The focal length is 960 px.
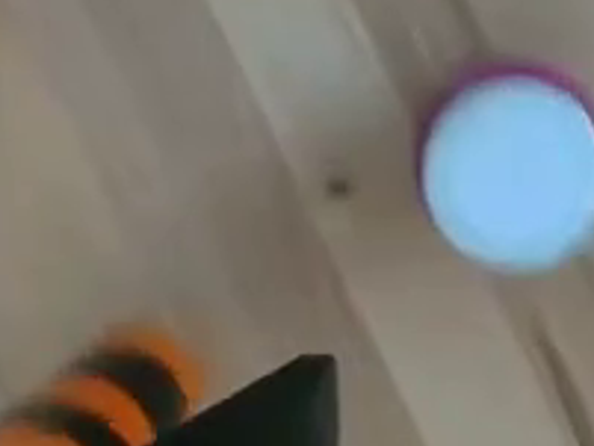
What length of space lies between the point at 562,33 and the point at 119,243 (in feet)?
0.40

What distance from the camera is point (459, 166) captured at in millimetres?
139

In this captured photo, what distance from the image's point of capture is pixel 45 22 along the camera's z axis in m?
0.25

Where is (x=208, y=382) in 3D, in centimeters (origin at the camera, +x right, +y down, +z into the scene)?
(-2.1, 4.1, 25.7)

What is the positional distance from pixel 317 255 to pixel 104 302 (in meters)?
0.06

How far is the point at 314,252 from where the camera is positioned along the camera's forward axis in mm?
245

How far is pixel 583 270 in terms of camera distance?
0.23m

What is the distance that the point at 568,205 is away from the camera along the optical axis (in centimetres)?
13.7

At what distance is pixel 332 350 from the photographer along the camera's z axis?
0.816 feet

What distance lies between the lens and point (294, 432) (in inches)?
3.60

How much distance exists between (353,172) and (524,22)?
0.182 ft

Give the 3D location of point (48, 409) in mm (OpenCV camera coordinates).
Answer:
(-50, 39, 214)

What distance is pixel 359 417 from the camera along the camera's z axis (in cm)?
25.0

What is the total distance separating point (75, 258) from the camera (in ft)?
0.85

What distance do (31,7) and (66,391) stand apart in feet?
0.30

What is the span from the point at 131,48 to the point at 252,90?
0.100 feet

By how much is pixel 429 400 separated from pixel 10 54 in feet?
0.44

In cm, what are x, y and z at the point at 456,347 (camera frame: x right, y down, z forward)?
(4.1, 3.1, 24.2)
